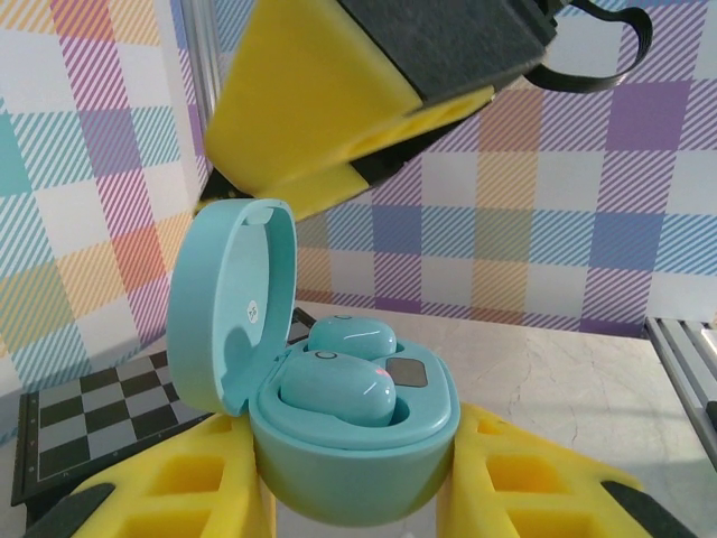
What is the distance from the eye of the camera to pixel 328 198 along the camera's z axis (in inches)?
6.25

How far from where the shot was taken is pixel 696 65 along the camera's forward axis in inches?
21.74

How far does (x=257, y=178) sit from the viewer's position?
0.284 feet

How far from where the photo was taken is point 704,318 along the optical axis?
646mm

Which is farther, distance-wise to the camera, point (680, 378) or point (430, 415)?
point (680, 378)

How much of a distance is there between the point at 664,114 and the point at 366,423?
0.697 m

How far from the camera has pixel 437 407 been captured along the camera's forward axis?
0.074 metres

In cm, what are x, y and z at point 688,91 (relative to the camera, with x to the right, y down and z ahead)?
(43.5, -23.2, 56.3)

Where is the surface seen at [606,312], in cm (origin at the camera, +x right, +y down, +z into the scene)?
(40.3, 6.6, 69.2)

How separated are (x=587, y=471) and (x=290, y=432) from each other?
0.044 m

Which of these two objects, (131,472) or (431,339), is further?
(431,339)

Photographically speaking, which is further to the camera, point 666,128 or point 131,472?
point 666,128

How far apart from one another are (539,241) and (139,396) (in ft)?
1.968

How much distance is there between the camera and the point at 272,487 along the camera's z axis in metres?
0.073

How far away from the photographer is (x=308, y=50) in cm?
7.3

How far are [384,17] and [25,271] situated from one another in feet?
1.991

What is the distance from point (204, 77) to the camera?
76.1cm
